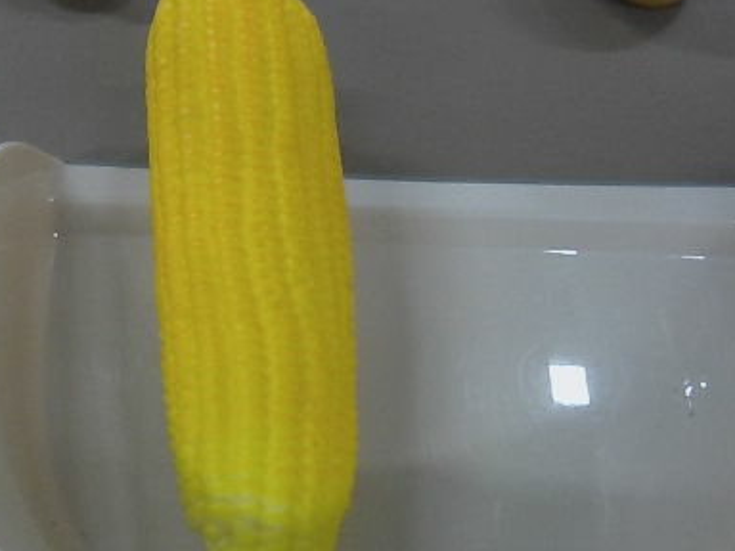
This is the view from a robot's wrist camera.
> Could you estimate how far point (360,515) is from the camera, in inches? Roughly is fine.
8 in
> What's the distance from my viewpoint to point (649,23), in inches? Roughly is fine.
13 in
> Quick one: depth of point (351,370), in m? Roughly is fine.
0.21 m
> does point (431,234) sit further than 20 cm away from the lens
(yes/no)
yes
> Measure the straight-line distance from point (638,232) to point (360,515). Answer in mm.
123 mm
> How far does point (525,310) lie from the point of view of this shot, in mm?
252 mm
